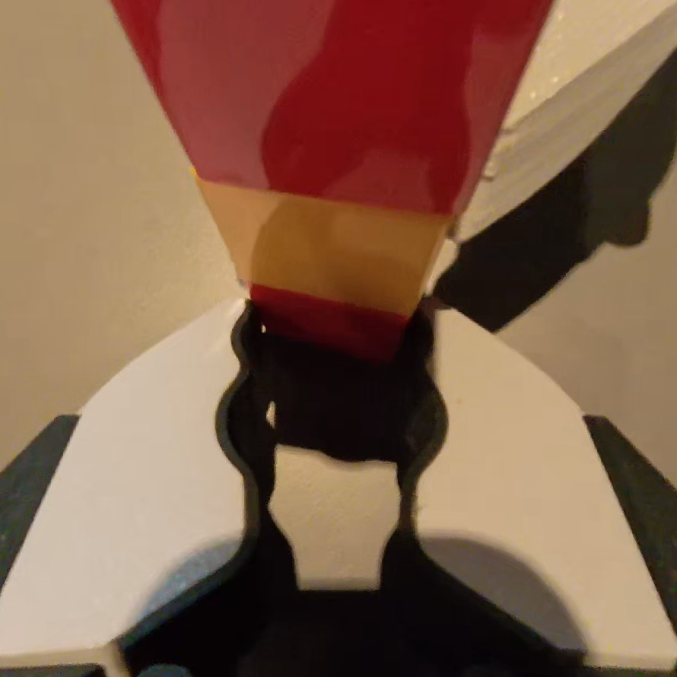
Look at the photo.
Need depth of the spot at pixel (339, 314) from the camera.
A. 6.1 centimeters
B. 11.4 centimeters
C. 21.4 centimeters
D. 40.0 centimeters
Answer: B. 11.4 centimeters
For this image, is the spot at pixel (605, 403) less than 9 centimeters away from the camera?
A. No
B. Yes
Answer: A. No
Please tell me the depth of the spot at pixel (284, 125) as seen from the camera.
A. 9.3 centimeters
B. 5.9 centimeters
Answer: B. 5.9 centimeters
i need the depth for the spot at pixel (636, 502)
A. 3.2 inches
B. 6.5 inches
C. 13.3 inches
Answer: A. 3.2 inches
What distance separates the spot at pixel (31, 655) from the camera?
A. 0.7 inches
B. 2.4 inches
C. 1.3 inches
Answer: B. 2.4 inches
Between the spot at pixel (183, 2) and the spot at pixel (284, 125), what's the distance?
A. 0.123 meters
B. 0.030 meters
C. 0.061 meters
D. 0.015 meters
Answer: D. 0.015 meters
